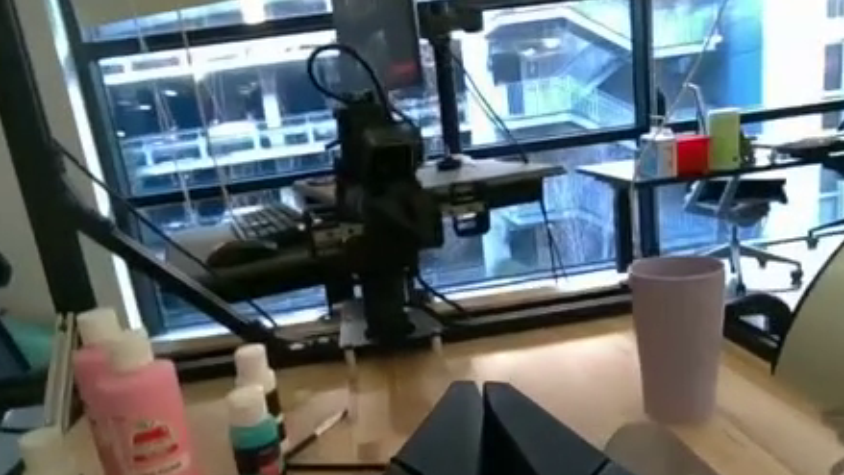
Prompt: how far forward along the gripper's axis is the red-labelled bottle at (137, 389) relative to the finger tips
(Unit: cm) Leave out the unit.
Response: 25.3

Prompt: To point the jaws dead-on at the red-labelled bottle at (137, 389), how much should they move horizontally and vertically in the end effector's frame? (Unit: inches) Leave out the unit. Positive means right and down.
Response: [-7.8, 5.4]

